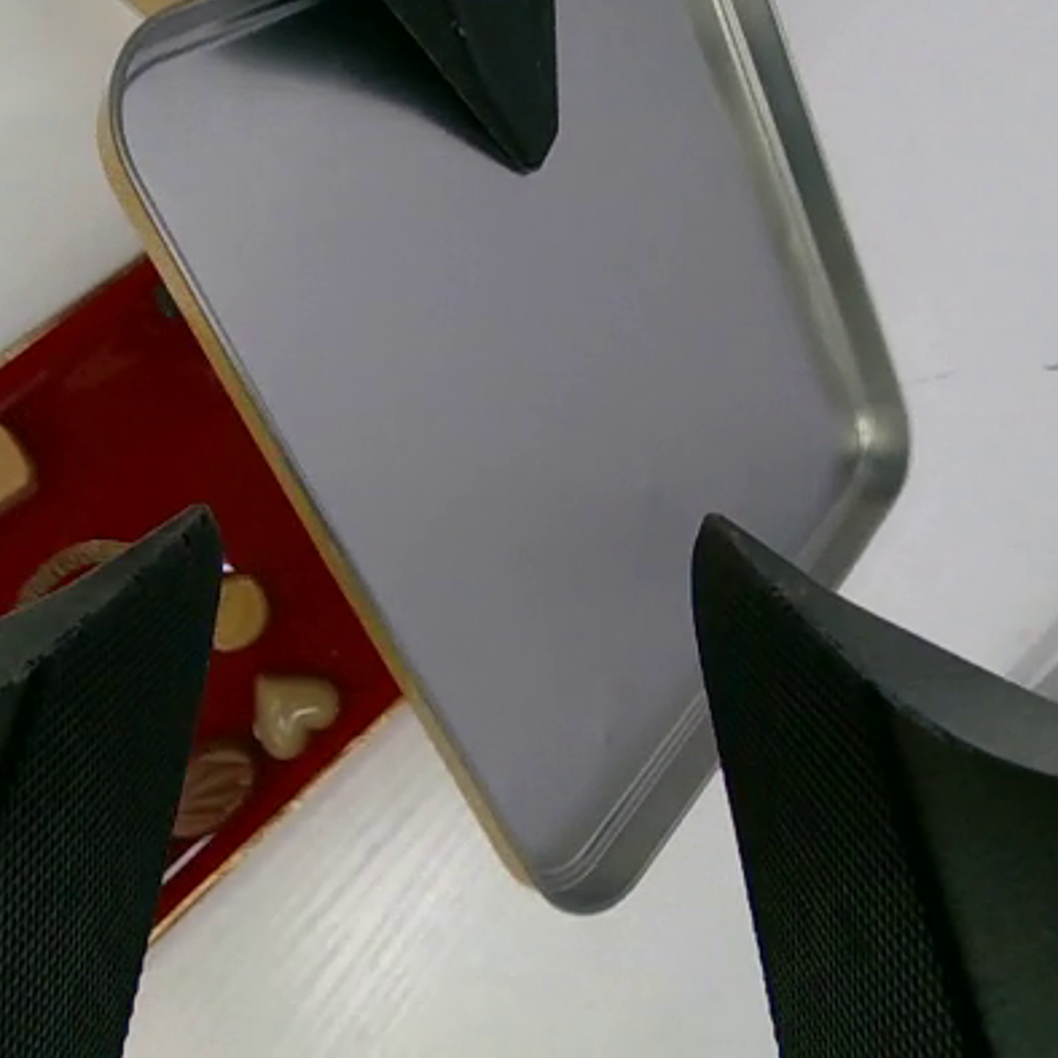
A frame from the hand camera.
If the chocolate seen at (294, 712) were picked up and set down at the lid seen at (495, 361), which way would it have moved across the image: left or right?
right

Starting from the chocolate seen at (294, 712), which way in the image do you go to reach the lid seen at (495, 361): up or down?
up

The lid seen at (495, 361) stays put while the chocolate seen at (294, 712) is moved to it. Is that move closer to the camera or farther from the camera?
closer

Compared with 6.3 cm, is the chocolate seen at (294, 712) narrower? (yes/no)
yes

